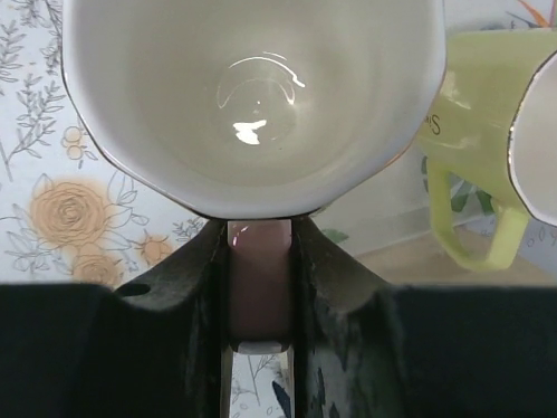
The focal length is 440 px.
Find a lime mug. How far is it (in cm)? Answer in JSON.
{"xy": [518, 122], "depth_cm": 16.3}
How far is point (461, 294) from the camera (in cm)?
3.3
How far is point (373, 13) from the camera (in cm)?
11.3
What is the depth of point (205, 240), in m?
0.104
